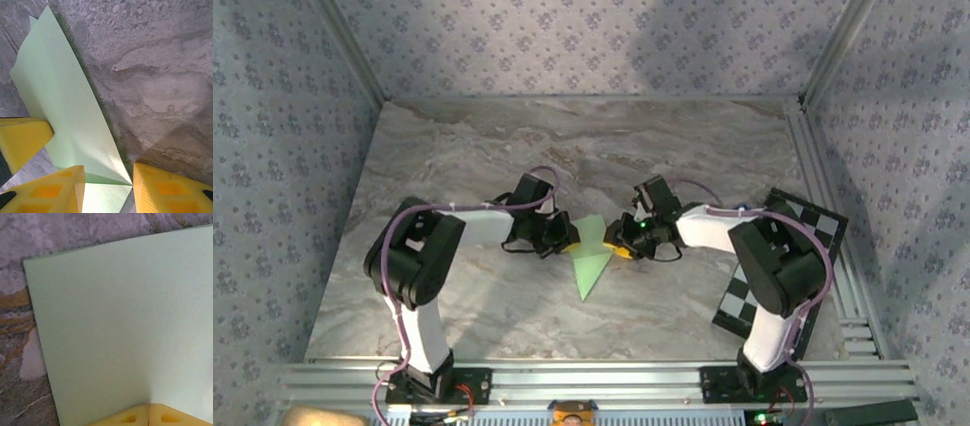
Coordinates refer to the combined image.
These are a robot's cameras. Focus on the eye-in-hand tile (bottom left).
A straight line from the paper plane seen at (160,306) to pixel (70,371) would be 29 millimeters long.
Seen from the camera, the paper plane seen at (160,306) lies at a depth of 76 millimeters.
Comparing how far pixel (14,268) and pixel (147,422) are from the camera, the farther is pixel (147,422).
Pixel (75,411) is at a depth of 73 millimeters.
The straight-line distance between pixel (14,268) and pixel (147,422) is 52 millimeters.
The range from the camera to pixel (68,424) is 73 millimeters.
